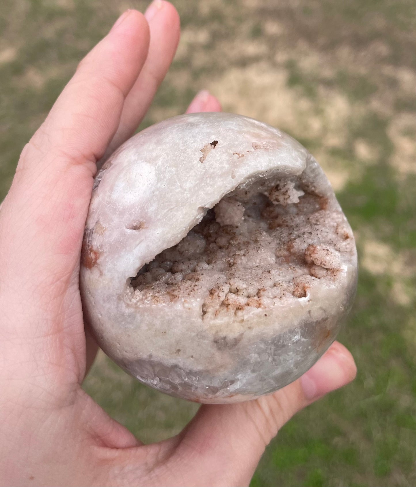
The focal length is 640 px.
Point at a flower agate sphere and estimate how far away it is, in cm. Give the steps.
Location: (215, 259)
Edges: (188, 115), (242, 399)
Size in pixels = √((242 - 188)² + (399 - 115)²) = 289 px
True size ≈ 8.0 cm
Depth = focal length · true size / size in pixels = 640 · 8.0 / 289 = 17.7 cm
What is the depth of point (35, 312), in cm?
17.6
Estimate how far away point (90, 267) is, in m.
0.179
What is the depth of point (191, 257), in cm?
18.8
